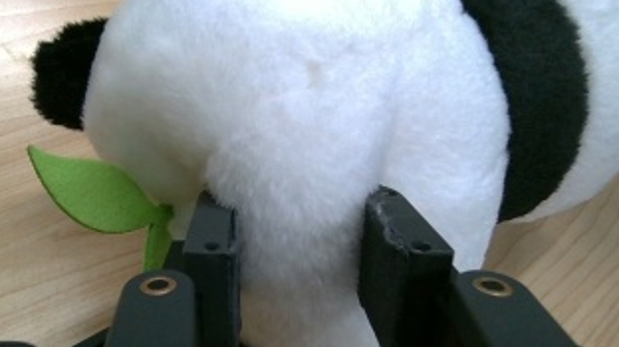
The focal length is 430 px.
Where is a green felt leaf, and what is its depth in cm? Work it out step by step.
Pixel: (94, 193)
Edges: (82, 224), (120, 171)
Size in pixels = sqrt((120 - 82)^2 + (224 - 171)^2) = 65 px
Real size ≈ 1.9 cm
Depth = focal length * real size / size in pixels = 430 * 1.9 / 65 = 12.6 cm
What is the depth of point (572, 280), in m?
0.232
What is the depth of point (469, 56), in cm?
11.5
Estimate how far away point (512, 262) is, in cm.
22.6
